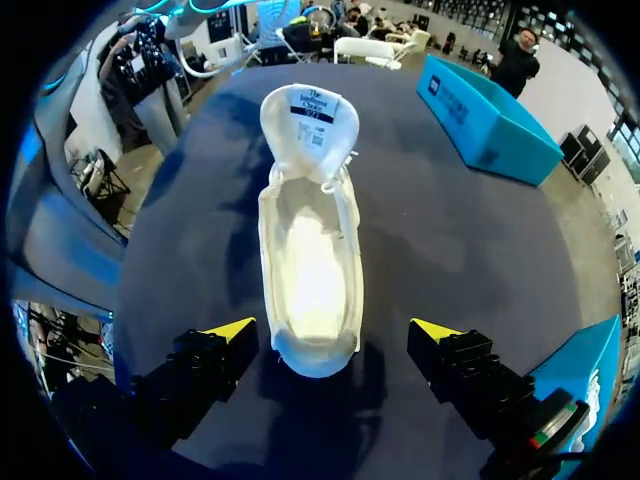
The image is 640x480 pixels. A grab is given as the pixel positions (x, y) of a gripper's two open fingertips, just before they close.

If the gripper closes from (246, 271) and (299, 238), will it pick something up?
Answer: Yes

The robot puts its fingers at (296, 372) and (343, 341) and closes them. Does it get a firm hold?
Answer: No

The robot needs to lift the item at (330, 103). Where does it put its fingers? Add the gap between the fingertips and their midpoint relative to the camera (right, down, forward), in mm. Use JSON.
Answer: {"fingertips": [[256, 265], [366, 255]], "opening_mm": 90, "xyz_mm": [-18, 12, 166]}

